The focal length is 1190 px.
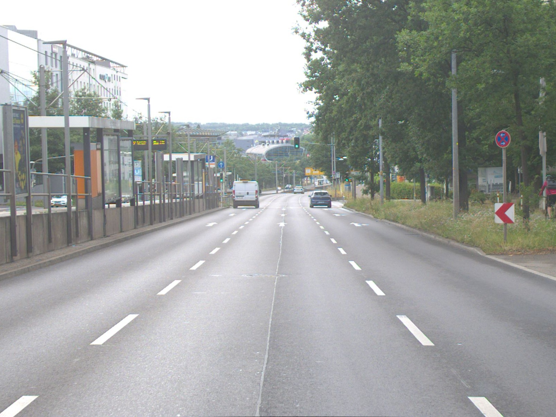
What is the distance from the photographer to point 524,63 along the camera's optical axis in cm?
3081

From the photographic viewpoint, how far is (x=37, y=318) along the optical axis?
14339 mm

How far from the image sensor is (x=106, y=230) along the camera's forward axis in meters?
34.4

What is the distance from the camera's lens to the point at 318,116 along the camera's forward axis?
73668mm

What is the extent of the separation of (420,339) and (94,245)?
18840mm

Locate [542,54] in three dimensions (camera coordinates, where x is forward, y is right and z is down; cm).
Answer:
(2954, 658, -382)

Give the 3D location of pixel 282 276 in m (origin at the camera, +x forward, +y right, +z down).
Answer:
(21.41, 0.08, 1.22)

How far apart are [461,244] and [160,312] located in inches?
751

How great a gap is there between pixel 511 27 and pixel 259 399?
23223mm

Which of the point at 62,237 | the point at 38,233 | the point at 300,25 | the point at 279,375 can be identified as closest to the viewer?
the point at 279,375

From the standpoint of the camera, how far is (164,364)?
35.2 ft

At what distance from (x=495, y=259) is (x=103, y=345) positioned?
16.1 meters

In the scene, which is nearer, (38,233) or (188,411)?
(188,411)

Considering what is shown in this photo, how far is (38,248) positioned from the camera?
83.3ft

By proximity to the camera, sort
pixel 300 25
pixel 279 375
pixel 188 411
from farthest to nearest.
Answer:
pixel 300 25 > pixel 279 375 > pixel 188 411

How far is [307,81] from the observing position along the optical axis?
73646mm

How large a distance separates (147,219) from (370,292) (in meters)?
26.0

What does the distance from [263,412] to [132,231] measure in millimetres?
31023

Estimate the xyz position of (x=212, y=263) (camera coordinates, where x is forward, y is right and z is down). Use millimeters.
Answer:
(25406, -1404, 1176)

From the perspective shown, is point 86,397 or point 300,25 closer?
point 86,397

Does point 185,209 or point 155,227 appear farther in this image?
point 185,209

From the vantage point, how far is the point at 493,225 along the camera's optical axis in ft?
99.1

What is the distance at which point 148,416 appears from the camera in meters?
8.20
